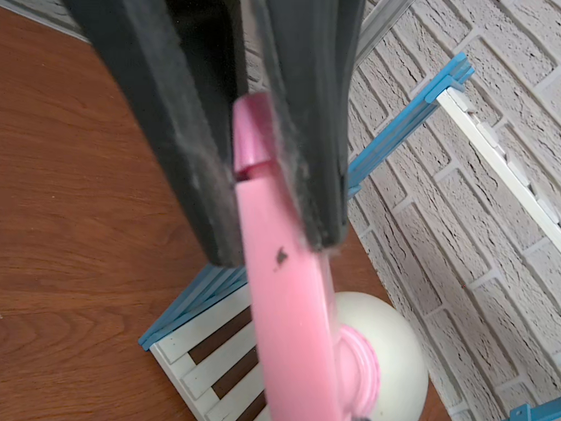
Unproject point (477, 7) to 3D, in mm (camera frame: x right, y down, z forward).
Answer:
(335, -319, 602)

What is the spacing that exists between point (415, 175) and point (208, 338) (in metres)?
0.466

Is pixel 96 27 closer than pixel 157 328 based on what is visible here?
Yes

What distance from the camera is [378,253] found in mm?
685

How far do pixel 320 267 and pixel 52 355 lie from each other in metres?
0.275

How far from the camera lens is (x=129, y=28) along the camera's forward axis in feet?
0.216

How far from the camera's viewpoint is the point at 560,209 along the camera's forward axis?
47.9 cm

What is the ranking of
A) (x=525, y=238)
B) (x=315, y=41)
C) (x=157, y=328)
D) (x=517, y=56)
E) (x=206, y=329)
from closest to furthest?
(x=315, y=41)
(x=157, y=328)
(x=206, y=329)
(x=525, y=238)
(x=517, y=56)

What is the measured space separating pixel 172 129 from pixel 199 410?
11.01 inches

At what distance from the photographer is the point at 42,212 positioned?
33.7 centimetres

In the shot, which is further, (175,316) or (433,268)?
(433,268)

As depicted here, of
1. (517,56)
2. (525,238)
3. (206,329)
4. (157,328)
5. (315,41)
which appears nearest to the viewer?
(315,41)

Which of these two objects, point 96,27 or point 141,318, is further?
point 141,318

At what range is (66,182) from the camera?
1.216ft

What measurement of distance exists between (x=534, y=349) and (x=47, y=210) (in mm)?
608

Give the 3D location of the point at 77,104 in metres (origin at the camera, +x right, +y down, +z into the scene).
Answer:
(-0.218, -0.106, 0.441)

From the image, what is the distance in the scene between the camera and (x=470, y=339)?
1.794ft

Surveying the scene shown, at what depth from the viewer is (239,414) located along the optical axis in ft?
1.016

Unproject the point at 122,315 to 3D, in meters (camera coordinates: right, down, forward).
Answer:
(-0.129, 0.083, 0.322)

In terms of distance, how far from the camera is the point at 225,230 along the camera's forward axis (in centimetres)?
7.6

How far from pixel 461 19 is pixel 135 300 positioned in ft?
2.127

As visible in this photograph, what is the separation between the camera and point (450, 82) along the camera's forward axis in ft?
0.852

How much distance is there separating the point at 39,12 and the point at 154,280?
15.63 inches
